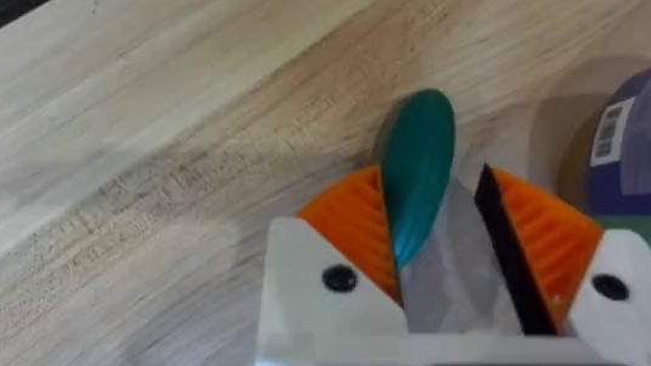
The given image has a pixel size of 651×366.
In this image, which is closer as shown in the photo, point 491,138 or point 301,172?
point 301,172

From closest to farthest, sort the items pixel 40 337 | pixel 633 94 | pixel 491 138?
pixel 40 337 < pixel 633 94 < pixel 491 138

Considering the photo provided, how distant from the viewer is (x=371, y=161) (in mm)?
226

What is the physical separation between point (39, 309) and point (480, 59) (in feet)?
0.817

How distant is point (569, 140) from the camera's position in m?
0.252

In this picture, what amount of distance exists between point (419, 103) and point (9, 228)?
19.3 cm

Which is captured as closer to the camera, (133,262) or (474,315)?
(133,262)

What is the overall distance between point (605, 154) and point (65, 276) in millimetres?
248

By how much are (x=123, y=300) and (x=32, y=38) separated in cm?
12.8

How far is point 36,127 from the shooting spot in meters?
0.198

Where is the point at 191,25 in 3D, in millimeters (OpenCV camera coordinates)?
(-67, -78, 219)

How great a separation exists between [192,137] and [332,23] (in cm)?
9.4

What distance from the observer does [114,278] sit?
19.4 cm

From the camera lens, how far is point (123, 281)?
0.640 ft

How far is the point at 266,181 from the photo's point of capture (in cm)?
21.4

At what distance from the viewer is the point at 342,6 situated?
23.7 centimetres

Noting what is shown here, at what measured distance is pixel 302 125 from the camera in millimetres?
222

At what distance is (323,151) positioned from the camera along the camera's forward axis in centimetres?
22.2

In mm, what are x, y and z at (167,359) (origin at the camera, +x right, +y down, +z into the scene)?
(-69, 77, 193)

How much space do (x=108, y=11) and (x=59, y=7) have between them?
0.022 meters

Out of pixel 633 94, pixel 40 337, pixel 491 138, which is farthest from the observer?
pixel 491 138

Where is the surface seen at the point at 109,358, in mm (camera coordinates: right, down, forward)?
(-93, 75, 189)
